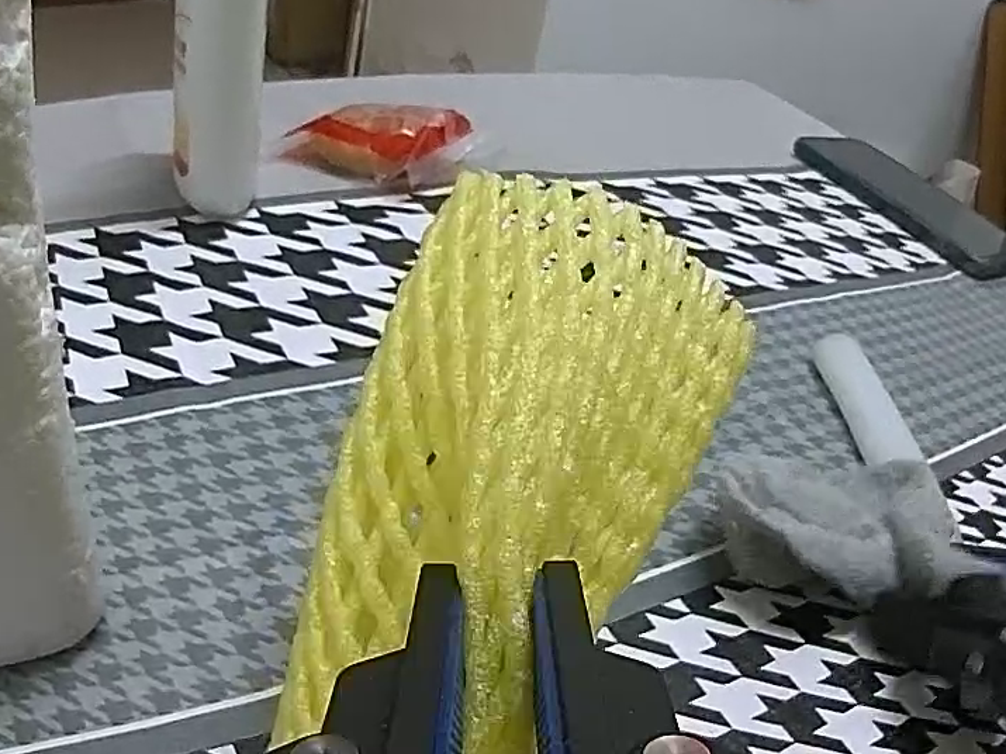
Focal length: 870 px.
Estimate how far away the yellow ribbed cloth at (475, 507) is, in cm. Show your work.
Physical size ≈ 5.0 cm
Edges: (339, 453), (634, 570)
Size in pixels = sqrt((634 - 339)^2 + (570 - 453)^2) = 317 px
Depth = focal length * physical size / size in pixels = 870 * 5.0 / 317 = 13.7 cm
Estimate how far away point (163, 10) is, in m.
3.237
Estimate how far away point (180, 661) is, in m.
0.186
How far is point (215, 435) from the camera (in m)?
0.250
